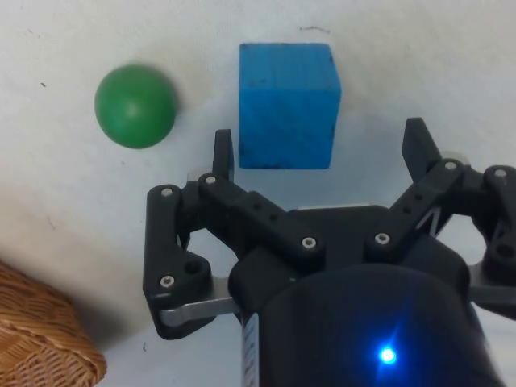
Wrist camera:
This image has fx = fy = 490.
Input: 1.9 cm of clearance, enough for the ball seen at (135, 106)? Answer yes or no.
Output: No
Input: Teleop here, how wide is the blue cube seen at (287, 104) so I can set the jaws? Measure in centimeters. Digits only.
Output: 4.9
Input: Using depth, how far is the blue cube seen at (287, 104) from the basket seen at (44, 339)? Measure in centimeters. Digits only.
Output: 24.9
